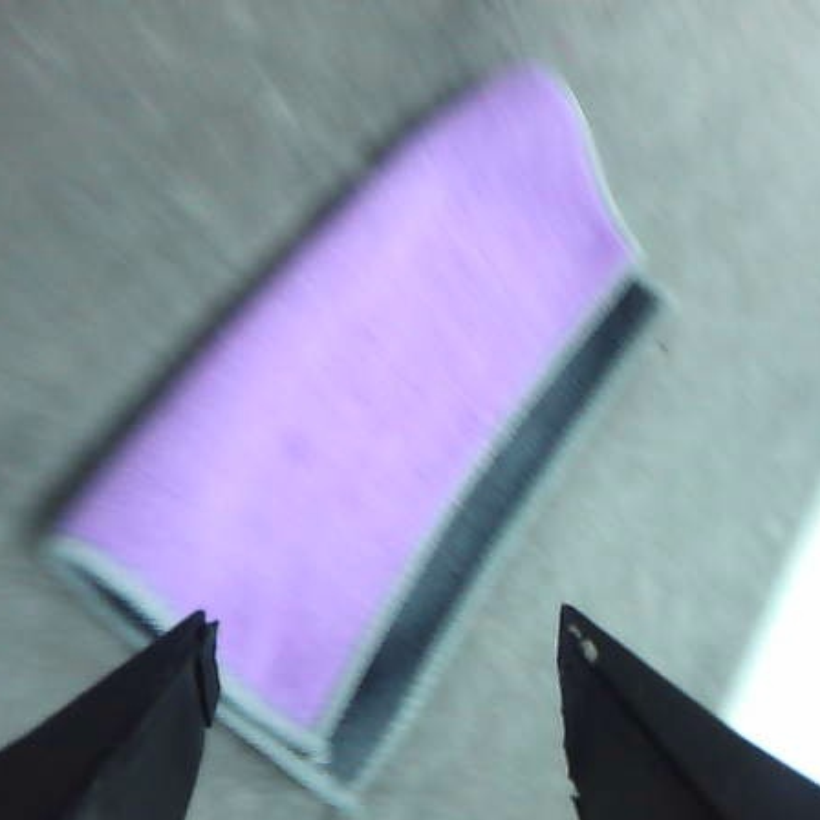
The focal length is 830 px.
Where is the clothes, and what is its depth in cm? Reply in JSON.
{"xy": [361, 421], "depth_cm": 27.5}
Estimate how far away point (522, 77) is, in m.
0.345
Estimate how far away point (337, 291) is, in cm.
27.3
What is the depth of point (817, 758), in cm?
40.0
